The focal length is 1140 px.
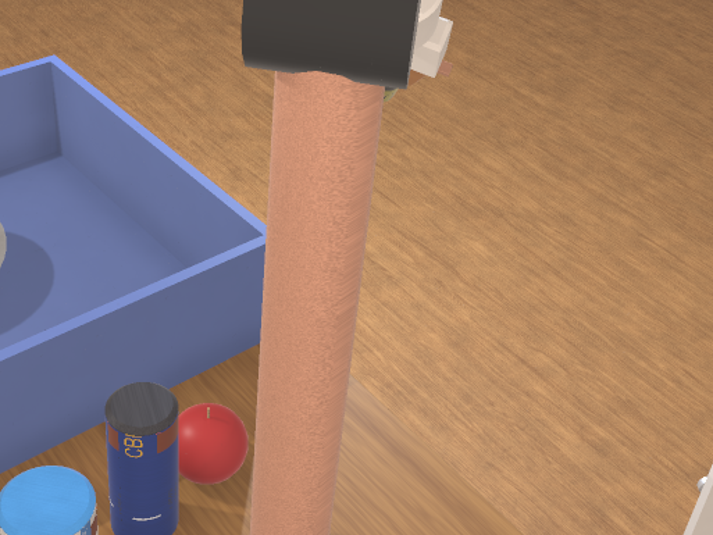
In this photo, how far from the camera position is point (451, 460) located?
2.149m

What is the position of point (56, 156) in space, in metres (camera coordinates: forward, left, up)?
(1.285, 0.343, 0.127)

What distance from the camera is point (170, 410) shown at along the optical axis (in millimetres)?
820

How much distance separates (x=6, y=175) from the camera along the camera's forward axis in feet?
4.091

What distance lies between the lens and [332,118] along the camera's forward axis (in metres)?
0.447

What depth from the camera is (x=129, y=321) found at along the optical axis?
3.078 feet

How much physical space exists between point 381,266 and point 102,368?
1.663m

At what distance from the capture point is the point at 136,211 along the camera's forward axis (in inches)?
46.97

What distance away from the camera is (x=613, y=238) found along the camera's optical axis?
2.754m

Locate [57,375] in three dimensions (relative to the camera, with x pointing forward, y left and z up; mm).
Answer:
(914, 241, -87)

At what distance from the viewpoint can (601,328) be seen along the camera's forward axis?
248.8cm

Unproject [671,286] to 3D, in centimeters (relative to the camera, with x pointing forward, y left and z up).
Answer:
(262.7, -72.1, -4.4)

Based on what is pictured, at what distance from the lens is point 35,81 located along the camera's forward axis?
1221 mm
